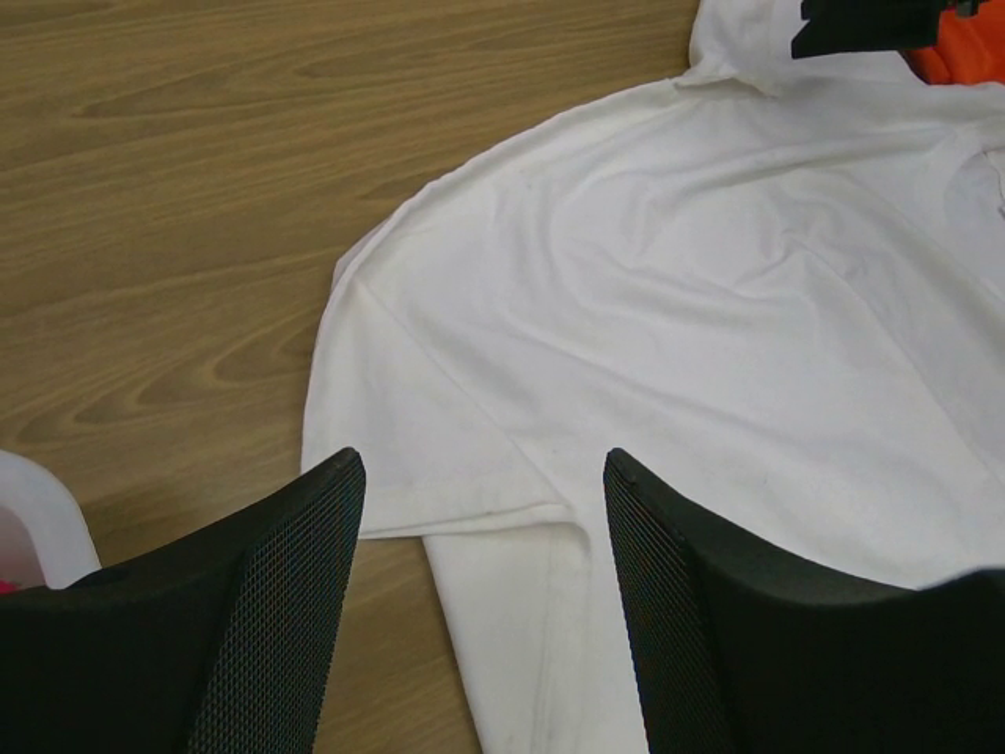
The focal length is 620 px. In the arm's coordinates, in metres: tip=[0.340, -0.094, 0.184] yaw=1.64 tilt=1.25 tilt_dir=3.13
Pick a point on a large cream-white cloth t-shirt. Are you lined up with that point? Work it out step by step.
Large cream-white cloth t-shirt: pixel (727, 274)
Where the gripper would land, going straight down: (420, 542)
Gap right in the picture ≈ 0.188 m
Gap up in the picture ≈ 0.171 m
Picture right, in the arm's axes = (cos(yaw), sin(yaw)) = (cos(1.64), sin(1.64)) = (-0.069, 0.998)
Picture up, in the arm's axes = (-sin(yaw), cos(yaw)) = (-0.998, -0.069)
Move = gap right × picture right + gap up × picture up = 0.188 × (-0.069, 0.998) + 0.171 × (-0.998, -0.069) = (-0.184, 0.176) m
Target = tip + move = (0.340, -0.094) + (-0.184, 0.176) = (0.156, 0.082) m
Distance to move = √((-0.184)² + 0.176²) = 0.255 m
Lined up (within 0.02 m)? 0.255 ≥ 0.02, so no
